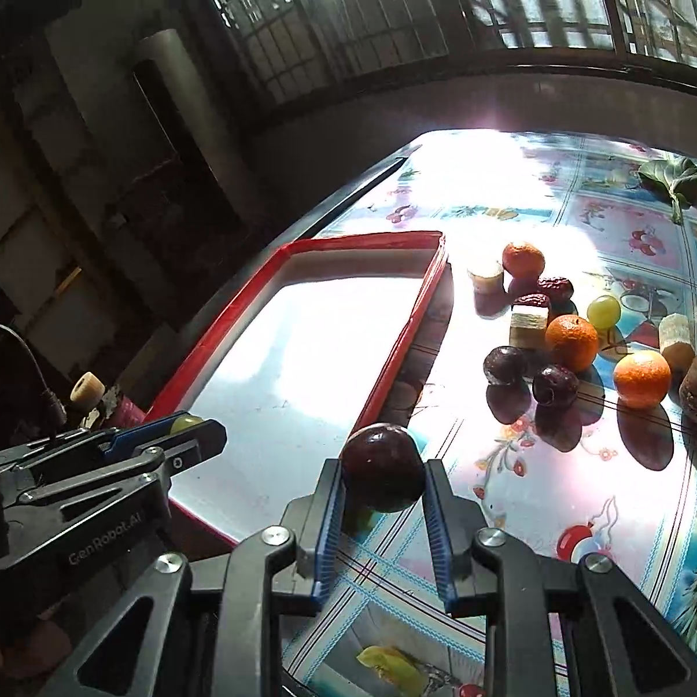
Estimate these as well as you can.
**Am I right that the dark purple plum at (383, 465) is wider than 0.01 m?**
Yes

**At what distance from the camera does the dark purple plum at (383, 465) appear? Answer in a sentence.**
The distance between the lens and the dark purple plum at (383, 465) is 0.110 m.

